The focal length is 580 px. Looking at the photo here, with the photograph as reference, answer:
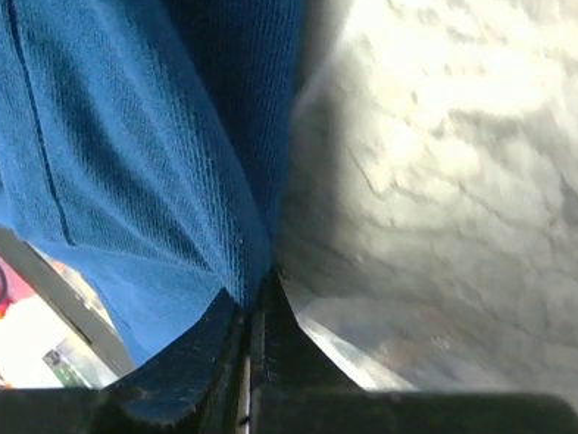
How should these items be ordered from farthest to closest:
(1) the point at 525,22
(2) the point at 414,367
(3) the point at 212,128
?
(2) the point at 414,367
(3) the point at 212,128
(1) the point at 525,22

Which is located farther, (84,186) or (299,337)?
(84,186)

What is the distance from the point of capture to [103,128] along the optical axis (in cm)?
13.9

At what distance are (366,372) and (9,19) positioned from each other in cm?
12.3

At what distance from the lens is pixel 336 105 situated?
0.295 ft

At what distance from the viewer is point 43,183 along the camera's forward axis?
0.557ft

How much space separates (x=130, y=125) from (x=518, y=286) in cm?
8.7

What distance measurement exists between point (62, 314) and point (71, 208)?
1.123ft

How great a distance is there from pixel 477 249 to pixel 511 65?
3.2 cm

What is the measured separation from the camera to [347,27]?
7.8cm

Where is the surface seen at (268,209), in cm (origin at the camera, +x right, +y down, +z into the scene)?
(-0.4, -0.2, 11.8)

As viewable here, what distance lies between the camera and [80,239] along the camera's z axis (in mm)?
176

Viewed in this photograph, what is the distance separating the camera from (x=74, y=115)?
141 millimetres

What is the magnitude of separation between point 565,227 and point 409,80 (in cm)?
2.8

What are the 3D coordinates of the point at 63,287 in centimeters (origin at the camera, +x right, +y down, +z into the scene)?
(-16.4, 5.1, 41.6)

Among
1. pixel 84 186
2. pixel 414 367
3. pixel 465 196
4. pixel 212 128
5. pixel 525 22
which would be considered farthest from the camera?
pixel 84 186

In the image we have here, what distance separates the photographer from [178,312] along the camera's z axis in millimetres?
182

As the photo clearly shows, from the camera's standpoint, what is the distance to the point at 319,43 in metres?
0.08

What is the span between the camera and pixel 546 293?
0.08 metres

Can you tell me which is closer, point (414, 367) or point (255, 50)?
point (255, 50)

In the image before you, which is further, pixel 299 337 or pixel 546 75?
pixel 299 337

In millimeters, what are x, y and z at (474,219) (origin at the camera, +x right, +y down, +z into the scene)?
(27, 0, 85)

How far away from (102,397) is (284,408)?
0.01 meters
